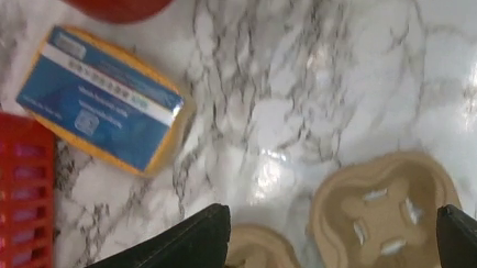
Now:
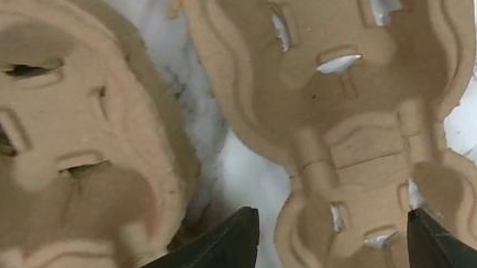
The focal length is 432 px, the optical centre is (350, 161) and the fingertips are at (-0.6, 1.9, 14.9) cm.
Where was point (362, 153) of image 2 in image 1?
out of view
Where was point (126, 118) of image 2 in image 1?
out of view
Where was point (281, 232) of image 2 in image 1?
out of view
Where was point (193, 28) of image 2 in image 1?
[317, 237]
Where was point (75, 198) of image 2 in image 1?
out of view
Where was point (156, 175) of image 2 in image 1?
out of view
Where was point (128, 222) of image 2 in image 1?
out of view
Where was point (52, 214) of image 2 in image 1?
out of view
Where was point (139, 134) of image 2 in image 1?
out of view
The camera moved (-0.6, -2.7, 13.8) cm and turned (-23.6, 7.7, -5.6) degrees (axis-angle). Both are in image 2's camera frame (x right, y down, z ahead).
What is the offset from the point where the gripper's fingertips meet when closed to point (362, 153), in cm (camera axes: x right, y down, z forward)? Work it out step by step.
Match in image 1: out of view, so can't triangulate
Estimated depth ≈ 18.5 cm
Right of the camera = (x − centre x) × depth ÷ focal length = (362 − 350) × 18.5 ÷ 432 = 0.5 cm
Down from the camera = (y − centre y) × depth ÷ focal length = (153 − 161) × 18.5 ÷ 432 = -0.3 cm
From the fingertips = (right, down, depth) − fingertips = (0.5, -0.3, 18.5) − (-0.6, 1.9, 14.9) = (1.1, -2.2, 3.6) cm
Is that point where the fingertips would close? no
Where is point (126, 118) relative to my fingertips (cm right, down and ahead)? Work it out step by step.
Match in image 1: out of view, so can't triangulate
Estimated depth ≈ 14.2 cm
Right of the camera = (x − centre x) × depth ÷ focal length = (126 − 350) × 14.2 ÷ 432 = -7.4 cm
Down from the camera = (y − centre y) × depth ÷ focal length = (118 − 161) × 14.2 ÷ 432 = -1.4 cm
From the fingertips = (right, down, depth) − fingertips = (-7.4, -1.4, 14.2) − (-0.6, 1.9, 14.9) = (-6.8, -3.3, -0.7) cm
Is that point where the fingertips would close? no
